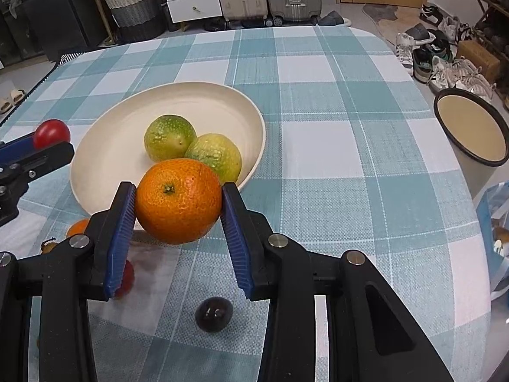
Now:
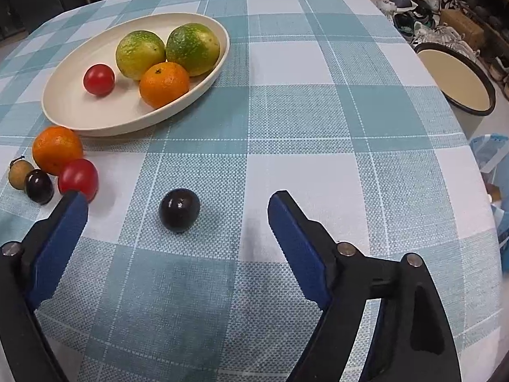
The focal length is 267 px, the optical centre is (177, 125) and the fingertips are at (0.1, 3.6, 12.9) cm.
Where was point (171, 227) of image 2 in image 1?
[206, 330]
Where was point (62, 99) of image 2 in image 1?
[90, 176]
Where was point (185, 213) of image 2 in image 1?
[220, 319]
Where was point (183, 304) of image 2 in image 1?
out of view
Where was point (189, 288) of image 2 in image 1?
[219, 377]
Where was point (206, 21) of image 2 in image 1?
[236, 101]
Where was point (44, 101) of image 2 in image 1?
[72, 180]
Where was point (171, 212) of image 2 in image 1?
[207, 319]
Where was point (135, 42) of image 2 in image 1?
[162, 132]
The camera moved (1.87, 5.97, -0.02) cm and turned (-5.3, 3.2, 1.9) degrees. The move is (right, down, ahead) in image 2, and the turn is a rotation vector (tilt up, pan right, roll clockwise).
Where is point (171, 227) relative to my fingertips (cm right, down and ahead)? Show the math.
Same point in image 1: (206, 330)
Lens distortion: too large to triangulate
Depth by eye ≈ 14.8 cm
Right of the camera ≈ -0.4 cm
Down from the camera ≈ 5.9 cm
Offset = (right, down, depth) - fingertips = (-0.4, 5.9, 14.8) - (0.1, 3.6, 12.9) = (-0.5, 2.3, 1.9) cm
Would the fingertips close on that exact spot? no
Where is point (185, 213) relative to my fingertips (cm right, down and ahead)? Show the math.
Same point in image 1: (220, 319)
Lens distortion: too large to triangulate
Depth by eye ≈ 14.6 cm
Right of the camera ≈ 0.5 cm
Down from the camera ≈ 5.0 cm
Offset = (right, down, depth) - fingertips = (0.5, 5.0, 14.6) - (0.1, 3.6, 12.9) = (0.4, 1.4, 1.7) cm
Would the fingertips close on that exact spot? maybe
